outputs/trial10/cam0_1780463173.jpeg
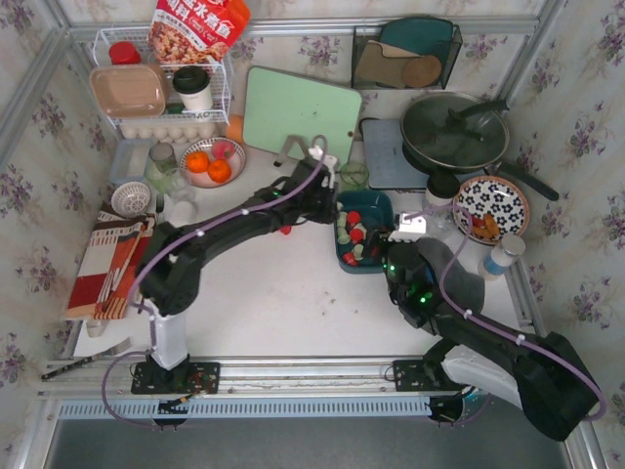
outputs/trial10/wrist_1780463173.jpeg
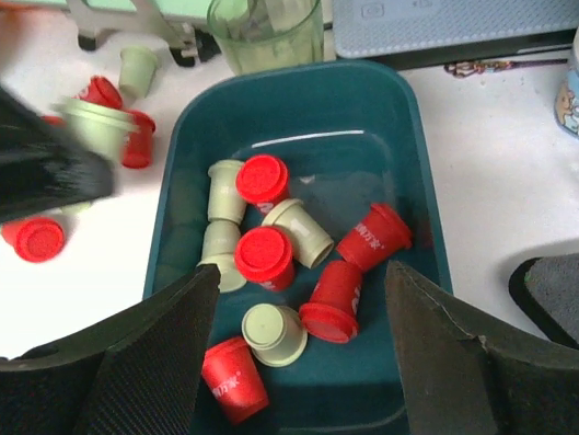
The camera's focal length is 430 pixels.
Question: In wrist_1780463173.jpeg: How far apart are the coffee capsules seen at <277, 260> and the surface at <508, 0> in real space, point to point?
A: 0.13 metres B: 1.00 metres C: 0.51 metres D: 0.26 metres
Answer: D

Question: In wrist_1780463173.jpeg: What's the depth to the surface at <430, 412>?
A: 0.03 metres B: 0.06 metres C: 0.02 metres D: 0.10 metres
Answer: D

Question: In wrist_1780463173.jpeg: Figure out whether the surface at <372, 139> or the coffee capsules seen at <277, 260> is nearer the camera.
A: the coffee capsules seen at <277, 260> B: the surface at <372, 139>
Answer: A

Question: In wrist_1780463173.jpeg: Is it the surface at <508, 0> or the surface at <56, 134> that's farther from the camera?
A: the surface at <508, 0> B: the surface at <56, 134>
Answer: A

